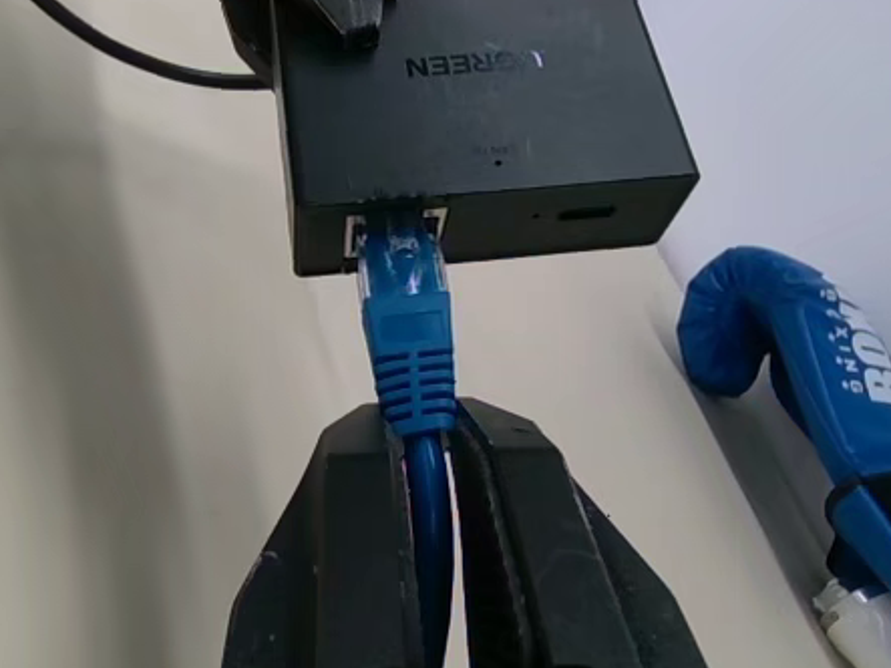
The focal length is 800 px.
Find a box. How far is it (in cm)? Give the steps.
Position in the image: (483, 75)
Endpoints: (283, 124), (667, 89)
Span in pixels = sqrt((667 - 283)**2 + (124 - 89)**2) = 386 px
Real span ~ 5.9 cm
Distance from the camera = focal length * real span / span in pixels = 800 * 5.9 / 386 = 12.2 cm
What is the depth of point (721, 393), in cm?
55.2
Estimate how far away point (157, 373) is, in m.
0.240
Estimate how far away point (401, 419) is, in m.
0.095
